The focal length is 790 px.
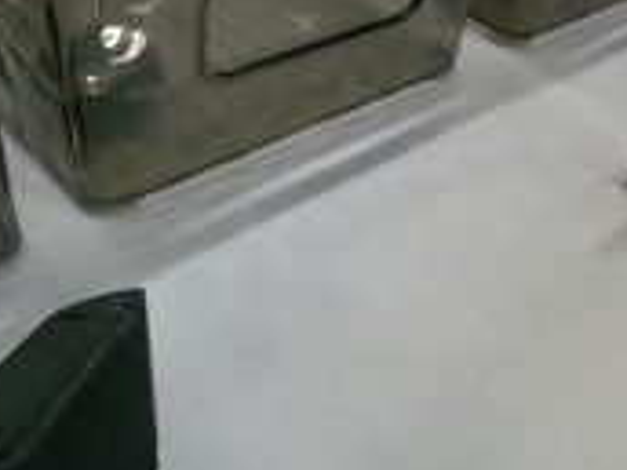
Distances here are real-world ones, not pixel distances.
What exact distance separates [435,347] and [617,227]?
8.1cm

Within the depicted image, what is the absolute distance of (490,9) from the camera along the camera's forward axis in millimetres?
311

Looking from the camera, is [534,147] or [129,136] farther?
[534,147]

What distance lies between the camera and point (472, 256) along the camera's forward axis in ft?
0.724

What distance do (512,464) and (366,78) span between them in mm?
136

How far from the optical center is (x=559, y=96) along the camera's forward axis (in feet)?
0.950

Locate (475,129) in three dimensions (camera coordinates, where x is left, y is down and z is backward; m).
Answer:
(-0.055, -0.036, -0.268)

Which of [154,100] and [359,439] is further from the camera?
[154,100]

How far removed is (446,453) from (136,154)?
10.9 cm

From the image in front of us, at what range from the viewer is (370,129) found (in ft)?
0.856

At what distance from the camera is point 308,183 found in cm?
23.8

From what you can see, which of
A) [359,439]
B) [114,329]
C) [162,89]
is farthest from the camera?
[162,89]

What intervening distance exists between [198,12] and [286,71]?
3.9cm

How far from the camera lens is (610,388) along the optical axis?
0.624 ft

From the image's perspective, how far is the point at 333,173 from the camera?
242mm

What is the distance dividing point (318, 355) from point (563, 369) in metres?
0.061

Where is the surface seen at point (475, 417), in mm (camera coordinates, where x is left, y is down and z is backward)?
(-38, 43, -181)

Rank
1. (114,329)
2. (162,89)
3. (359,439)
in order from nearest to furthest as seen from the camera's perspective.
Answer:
(114,329) < (359,439) < (162,89)

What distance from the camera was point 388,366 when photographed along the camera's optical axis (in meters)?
0.189

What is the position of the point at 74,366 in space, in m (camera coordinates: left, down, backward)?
(0.024, 0.013, -0.081)

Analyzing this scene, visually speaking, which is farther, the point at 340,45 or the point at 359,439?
the point at 340,45

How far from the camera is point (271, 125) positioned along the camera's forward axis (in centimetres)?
23.9
